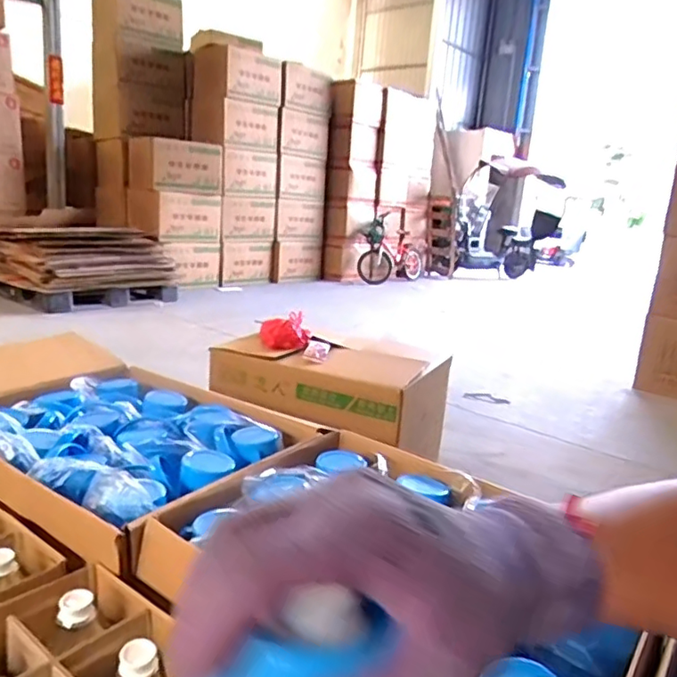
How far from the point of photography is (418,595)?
202 millimetres

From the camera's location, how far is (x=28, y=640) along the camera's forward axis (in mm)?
781

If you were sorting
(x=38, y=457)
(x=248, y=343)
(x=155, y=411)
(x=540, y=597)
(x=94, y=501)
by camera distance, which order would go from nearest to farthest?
(x=540, y=597), (x=94, y=501), (x=38, y=457), (x=155, y=411), (x=248, y=343)

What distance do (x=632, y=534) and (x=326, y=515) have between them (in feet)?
0.53

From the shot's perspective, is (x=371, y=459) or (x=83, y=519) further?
(x=371, y=459)

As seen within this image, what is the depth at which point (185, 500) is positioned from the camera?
100.4 cm

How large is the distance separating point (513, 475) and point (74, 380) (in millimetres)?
1669

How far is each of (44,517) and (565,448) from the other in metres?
2.10

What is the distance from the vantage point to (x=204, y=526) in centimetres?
95.3

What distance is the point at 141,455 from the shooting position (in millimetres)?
1174

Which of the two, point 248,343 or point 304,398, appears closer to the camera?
point 304,398

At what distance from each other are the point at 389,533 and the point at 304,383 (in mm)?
1628

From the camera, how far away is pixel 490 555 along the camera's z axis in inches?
9.00

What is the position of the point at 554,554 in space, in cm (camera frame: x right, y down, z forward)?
(9.1, 9.1, 24.8)

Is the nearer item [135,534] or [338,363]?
[135,534]

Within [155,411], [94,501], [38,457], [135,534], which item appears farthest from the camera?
[155,411]

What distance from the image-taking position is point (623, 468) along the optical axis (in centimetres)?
245.2

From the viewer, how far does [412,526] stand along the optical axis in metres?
0.22

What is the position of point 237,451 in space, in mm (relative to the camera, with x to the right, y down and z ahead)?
(-218, 243, 1273)

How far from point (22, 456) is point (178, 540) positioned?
1.428 ft

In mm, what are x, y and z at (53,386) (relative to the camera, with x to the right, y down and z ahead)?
(-707, 118, 1463)

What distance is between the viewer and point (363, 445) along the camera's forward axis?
4.253 ft

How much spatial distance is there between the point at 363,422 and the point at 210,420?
560mm
